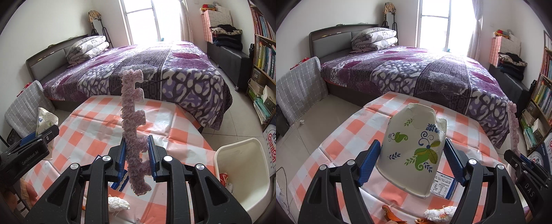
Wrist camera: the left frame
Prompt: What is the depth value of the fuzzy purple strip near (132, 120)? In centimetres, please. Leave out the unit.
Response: 11.1

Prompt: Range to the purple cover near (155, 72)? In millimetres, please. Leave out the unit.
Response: 423

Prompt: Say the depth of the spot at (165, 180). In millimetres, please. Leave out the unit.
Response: 65

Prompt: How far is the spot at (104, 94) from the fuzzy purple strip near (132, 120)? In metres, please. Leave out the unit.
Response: 0.497

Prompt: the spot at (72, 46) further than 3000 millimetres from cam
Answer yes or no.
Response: No.

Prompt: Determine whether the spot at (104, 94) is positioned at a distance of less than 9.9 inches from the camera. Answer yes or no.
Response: No.

